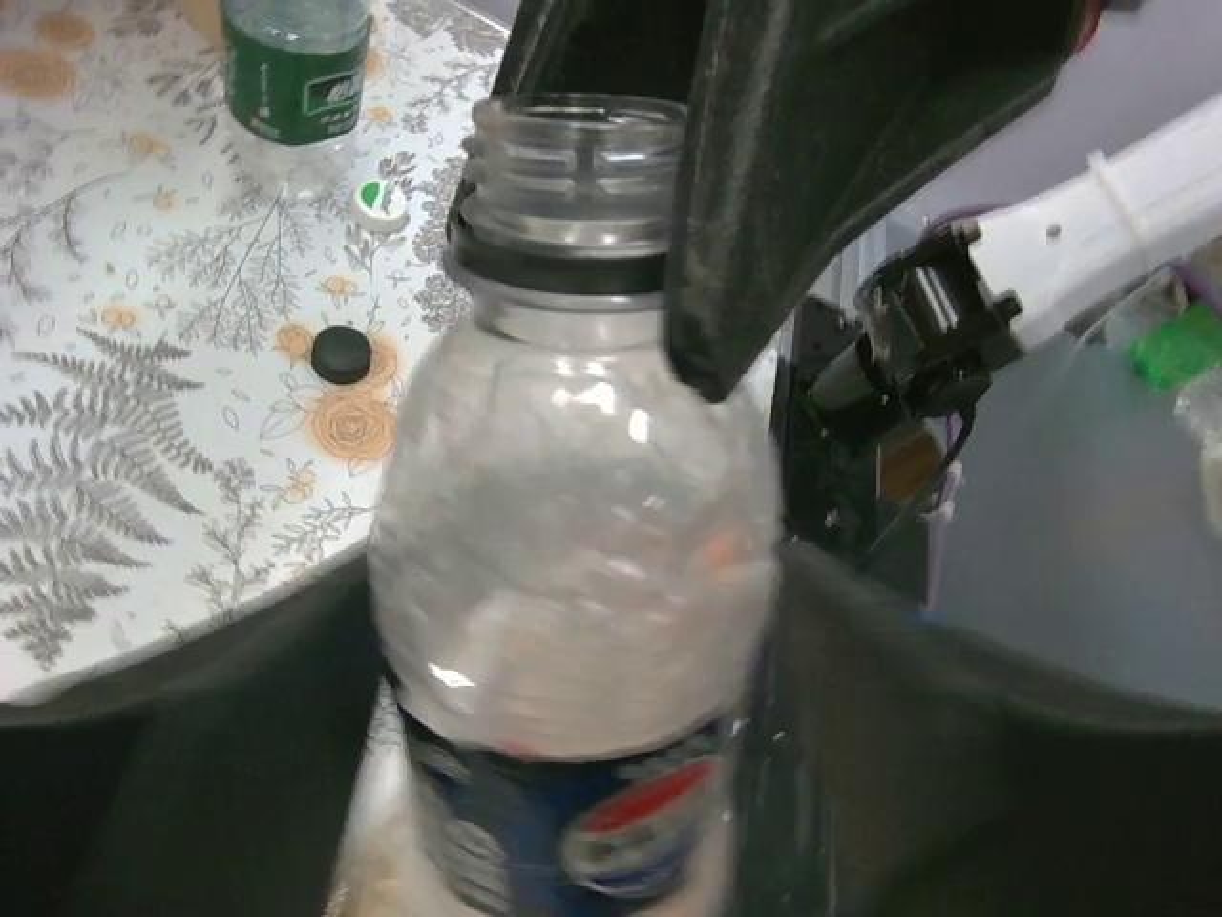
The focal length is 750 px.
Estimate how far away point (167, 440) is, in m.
0.343
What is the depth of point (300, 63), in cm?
34.9
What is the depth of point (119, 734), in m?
0.061
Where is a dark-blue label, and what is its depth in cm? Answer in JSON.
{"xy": [531, 839], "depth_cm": 9.8}
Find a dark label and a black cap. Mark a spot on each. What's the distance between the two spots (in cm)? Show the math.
Dark label: at (291, 96), depth ≈ 36.0 cm
Black cap: at (340, 354), depth ≈ 38.5 cm
Gap in the image plane ≈ 12.3 cm
Depth gap = 38.5 - 36.0 = 2.5 cm
Distance = sqrt(gap in the image plane^2 + depth gap^2) = sqrt(12.3^2 + 2.5^2) = 12.6 cm
